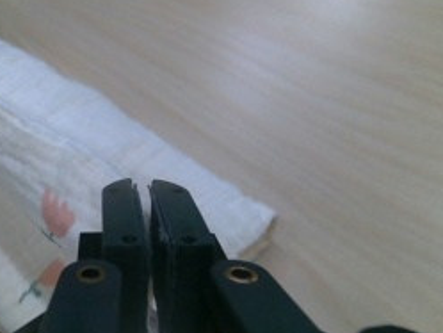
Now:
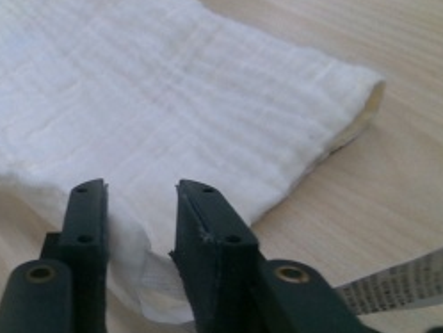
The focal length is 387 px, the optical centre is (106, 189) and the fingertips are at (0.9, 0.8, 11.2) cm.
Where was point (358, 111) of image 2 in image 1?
[263, 232]
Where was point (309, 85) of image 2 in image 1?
[229, 205]
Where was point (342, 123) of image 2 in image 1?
[252, 238]
